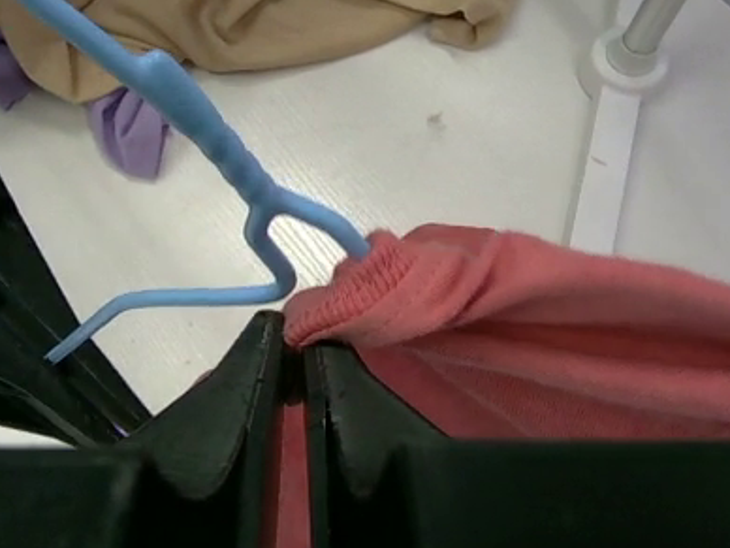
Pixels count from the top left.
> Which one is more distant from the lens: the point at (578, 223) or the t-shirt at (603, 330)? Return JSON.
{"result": "point at (578, 223)"}
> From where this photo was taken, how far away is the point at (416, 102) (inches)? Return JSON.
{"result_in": 21.8}
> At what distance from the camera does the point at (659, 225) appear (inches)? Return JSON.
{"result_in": 21.2}
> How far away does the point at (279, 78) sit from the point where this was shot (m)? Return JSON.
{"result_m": 0.549}
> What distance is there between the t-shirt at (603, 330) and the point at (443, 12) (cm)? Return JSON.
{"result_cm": 41.8}
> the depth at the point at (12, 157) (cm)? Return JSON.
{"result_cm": 51.3}
